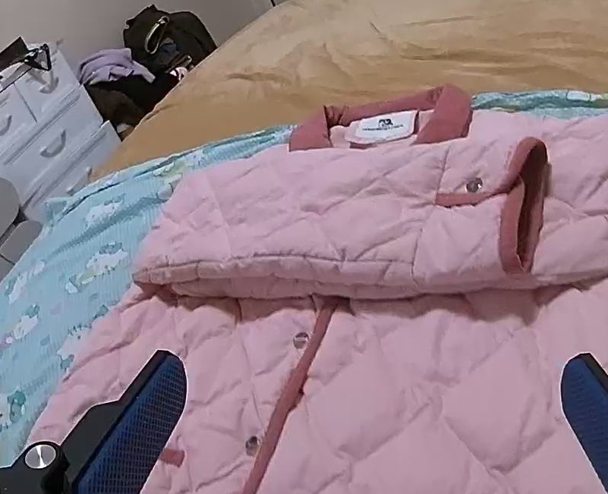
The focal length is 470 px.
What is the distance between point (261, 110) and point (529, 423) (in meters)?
0.734

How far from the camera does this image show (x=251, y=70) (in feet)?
3.564

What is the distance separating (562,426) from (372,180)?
255 mm

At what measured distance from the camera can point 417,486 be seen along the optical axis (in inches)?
9.28

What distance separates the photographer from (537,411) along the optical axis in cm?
23.5

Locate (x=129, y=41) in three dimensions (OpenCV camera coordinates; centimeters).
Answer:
(-96.9, -107.2, 220.3)

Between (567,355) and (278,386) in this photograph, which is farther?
(278,386)

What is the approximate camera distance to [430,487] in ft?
0.761

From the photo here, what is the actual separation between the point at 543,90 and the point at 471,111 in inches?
4.23

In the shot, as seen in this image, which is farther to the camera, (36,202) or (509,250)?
(36,202)

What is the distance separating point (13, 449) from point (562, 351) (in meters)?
0.573

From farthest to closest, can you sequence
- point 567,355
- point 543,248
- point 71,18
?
point 71,18, point 543,248, point 567,355

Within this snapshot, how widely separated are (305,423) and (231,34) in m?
3.239

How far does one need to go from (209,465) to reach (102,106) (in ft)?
5.973

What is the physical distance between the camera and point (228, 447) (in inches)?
12.41

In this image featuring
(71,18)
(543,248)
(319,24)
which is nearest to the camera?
(543,248)

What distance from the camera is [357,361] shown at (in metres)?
0.330

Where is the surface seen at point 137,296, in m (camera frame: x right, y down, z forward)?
(-0.194, 0.057, 0.514)

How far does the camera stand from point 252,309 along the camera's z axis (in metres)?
0.427

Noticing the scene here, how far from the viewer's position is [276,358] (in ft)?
1.206

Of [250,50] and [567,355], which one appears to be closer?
[567,355]

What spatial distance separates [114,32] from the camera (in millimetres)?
2189

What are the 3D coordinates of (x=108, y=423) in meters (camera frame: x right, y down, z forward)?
(-0.042, 0.036, 0.087)
